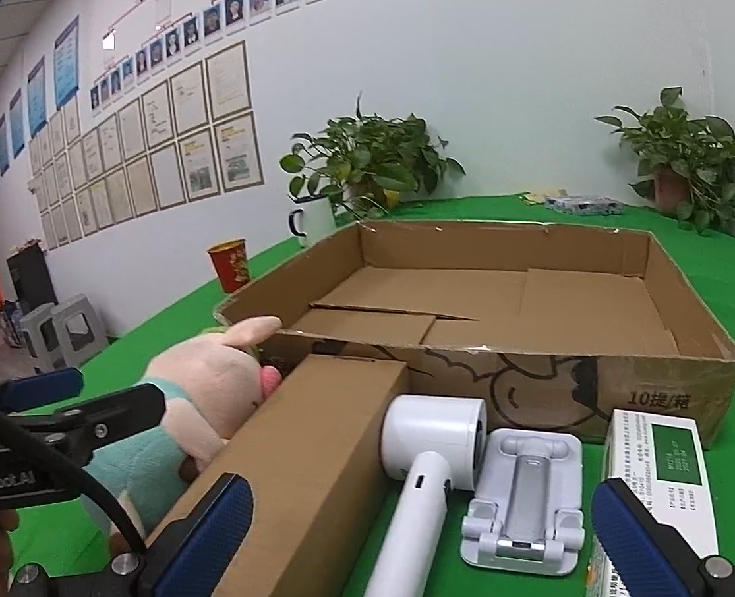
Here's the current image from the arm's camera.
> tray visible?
Yep
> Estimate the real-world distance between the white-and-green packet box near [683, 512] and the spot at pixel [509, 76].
1323 mm
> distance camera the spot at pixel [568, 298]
451 mm
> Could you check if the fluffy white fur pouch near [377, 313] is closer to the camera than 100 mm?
Not in view
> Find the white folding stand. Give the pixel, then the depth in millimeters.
[527, 502], 188 mm
